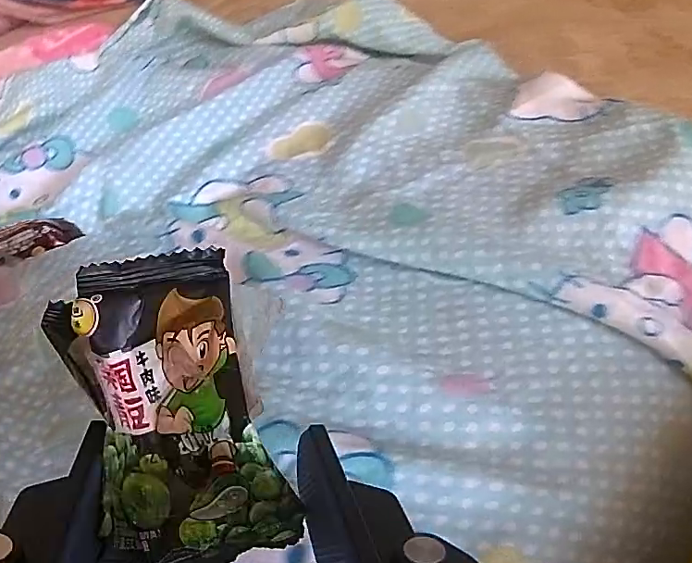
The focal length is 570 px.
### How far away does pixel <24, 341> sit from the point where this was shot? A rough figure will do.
228 mm

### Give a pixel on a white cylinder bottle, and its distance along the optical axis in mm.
Not found

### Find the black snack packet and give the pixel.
<175, 404>

